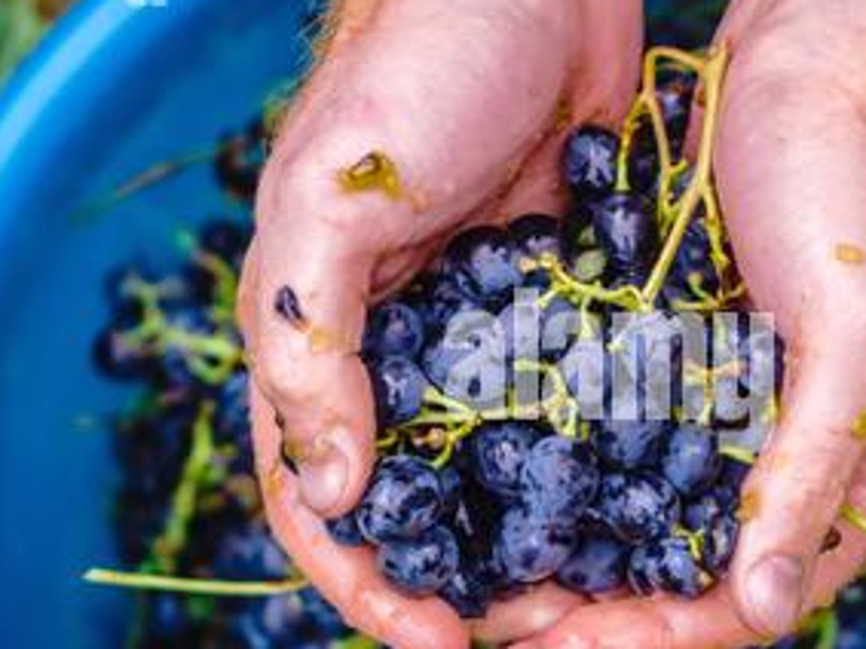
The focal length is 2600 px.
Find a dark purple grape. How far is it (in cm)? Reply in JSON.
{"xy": [399, 500], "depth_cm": 43.5}
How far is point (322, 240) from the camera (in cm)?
44.7
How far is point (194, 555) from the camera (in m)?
0.56
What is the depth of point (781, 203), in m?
0.46
